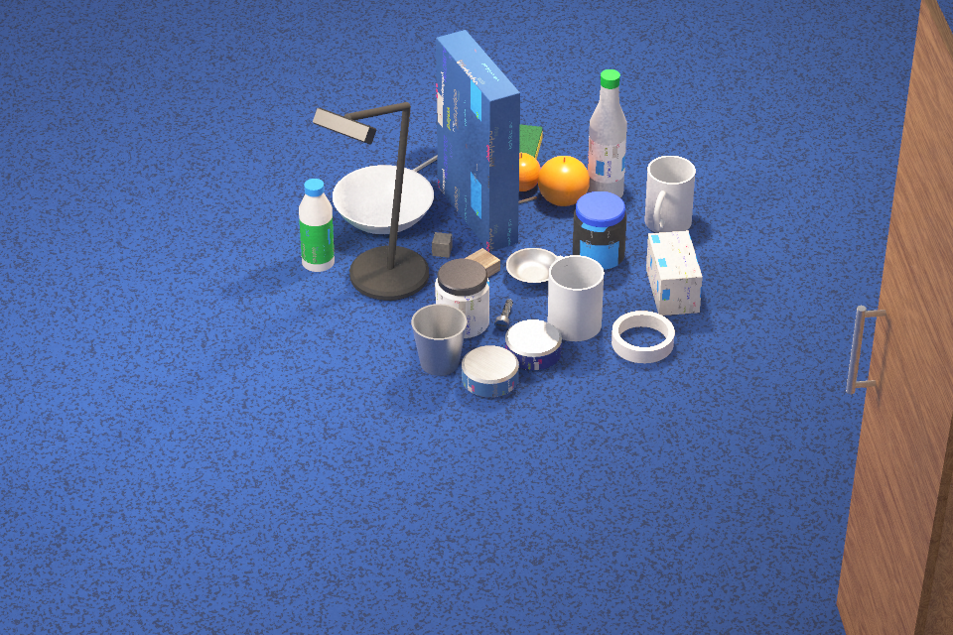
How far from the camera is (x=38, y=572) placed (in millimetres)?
3303

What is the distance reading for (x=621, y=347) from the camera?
3.632 metres

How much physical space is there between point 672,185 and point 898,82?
0.609m

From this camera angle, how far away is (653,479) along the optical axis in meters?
3.443

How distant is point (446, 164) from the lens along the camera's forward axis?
3900 millimetres

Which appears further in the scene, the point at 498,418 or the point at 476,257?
the point at 476,257

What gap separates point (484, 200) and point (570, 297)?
10.30 inches

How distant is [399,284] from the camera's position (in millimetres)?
3747

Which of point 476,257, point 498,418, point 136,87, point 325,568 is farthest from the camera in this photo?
point 136,87

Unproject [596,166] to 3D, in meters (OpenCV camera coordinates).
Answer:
(0.193, -0.244, 3.894)

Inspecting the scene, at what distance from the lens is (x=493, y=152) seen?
146.17 inches

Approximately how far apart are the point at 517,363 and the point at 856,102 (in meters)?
0.927

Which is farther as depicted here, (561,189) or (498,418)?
(561,189)

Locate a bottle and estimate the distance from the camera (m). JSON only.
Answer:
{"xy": [608, 139], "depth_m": 3.852}

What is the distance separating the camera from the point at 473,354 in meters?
3.595

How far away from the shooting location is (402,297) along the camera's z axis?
3740 millimetres

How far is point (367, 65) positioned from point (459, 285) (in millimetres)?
748

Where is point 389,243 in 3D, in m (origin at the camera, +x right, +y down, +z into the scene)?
(-0.135, -0.115, 3.754)
